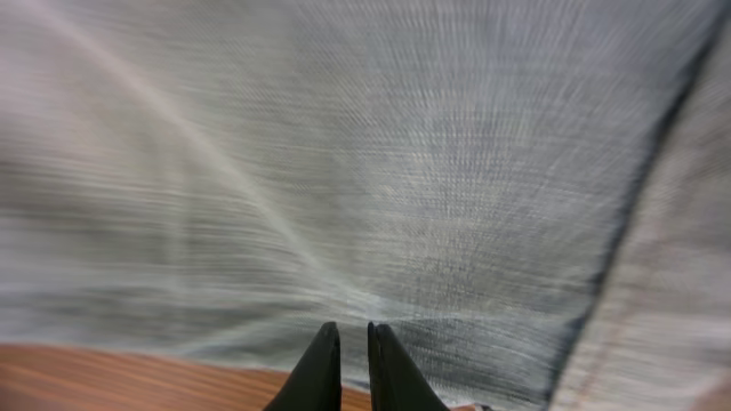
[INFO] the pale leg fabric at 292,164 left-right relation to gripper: left
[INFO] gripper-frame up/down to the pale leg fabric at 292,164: 3.8 centimetres up
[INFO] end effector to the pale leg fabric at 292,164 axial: 2.6 centimetres
